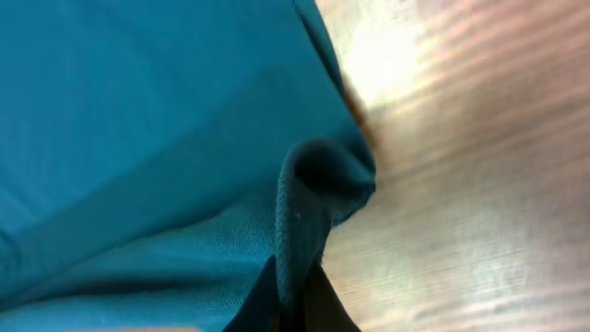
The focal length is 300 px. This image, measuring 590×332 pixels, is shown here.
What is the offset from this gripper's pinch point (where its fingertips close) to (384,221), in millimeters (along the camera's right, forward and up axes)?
(60, 97, -2)

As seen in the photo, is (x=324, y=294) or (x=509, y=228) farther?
(x=509, y=228)

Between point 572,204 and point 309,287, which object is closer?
point 309,287

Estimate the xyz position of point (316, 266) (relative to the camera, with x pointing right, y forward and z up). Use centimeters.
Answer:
(0.7, 8.4, -2.9)

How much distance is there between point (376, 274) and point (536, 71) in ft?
0.48

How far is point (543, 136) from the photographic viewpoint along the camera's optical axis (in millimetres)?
148

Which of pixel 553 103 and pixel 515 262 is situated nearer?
pixel 553 103

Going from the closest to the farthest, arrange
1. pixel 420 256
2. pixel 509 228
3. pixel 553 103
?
pixel 553 103
pixel 509 228
pixel 420 256

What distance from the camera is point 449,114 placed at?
0.530ft

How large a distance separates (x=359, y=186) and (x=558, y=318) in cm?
13.2

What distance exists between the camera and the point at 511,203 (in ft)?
0.53

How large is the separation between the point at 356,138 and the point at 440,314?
0.420ft

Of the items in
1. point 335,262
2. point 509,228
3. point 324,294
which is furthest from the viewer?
point 335,262

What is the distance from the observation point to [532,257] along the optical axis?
0.16m

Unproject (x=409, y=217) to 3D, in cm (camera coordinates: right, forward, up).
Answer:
(7.3, 18.4, -3.2)

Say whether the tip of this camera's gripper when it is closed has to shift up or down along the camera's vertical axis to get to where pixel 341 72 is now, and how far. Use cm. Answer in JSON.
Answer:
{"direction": "up", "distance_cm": 8.9}

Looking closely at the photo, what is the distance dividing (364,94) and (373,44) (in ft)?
0.09

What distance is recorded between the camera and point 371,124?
0.585 feet

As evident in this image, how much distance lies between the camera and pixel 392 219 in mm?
189

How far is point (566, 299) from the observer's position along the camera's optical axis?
16.4 centimetres

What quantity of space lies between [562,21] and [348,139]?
4.38 inches

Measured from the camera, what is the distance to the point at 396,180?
182 mm

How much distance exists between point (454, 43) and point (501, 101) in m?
0.04

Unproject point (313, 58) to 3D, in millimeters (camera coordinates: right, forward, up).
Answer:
(13, 176, 62)

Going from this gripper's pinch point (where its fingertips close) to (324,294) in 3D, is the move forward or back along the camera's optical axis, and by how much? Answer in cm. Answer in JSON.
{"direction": "back", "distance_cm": 2.8}

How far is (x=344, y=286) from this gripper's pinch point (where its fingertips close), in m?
0.14

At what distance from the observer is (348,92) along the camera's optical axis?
179mm
